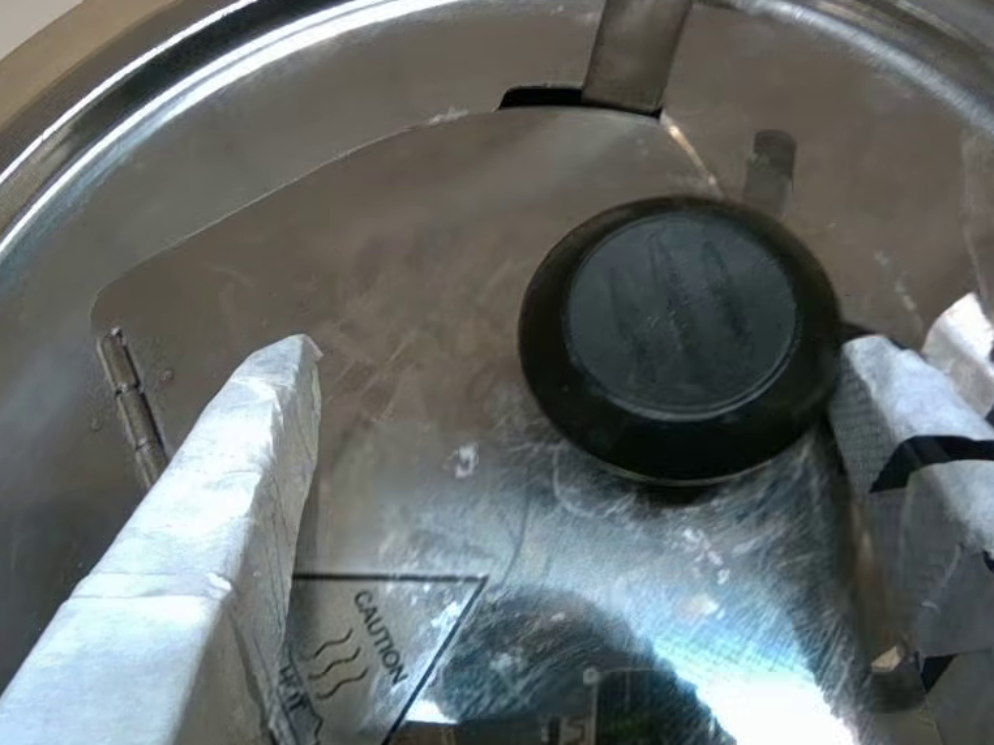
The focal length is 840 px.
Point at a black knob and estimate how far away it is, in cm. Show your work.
Pixel: (740, 320)
Opposite edges: (664, 482), (693, 198)
Apparent size = √((693 − 664)² + (482 − 198)²) = 285 px
Physical size ≈ 4.0 cm
Distance = focal length × physical size / apparent size = 840 × 4.0 / 285 = 11.8 cm
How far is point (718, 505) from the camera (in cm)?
11.9
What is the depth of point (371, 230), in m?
0.143
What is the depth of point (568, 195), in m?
0.148
